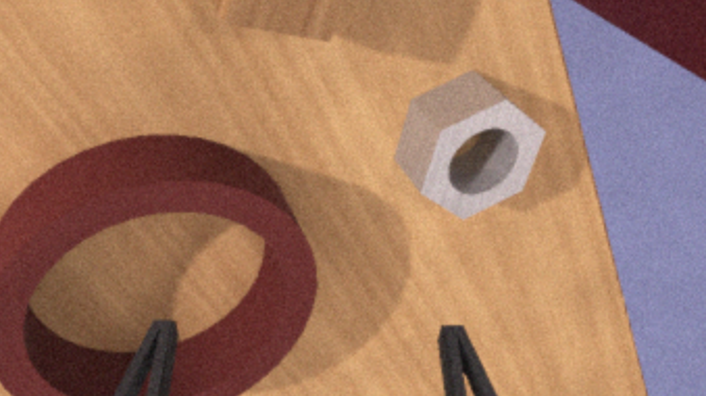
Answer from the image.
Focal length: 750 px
The Euclidean distance from the gripper fingertips to the roll of tape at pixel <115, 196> is 3.5 inches.
The approach depth from the fingertips to the nut is about 4.4 inches.
The distance from the fingertips to the spot at pixel <53, 292> is 5.5 inches.
Along where the gripper points, the separation between its tips and the spot at pixel <594, 230> is 5.3 inches.
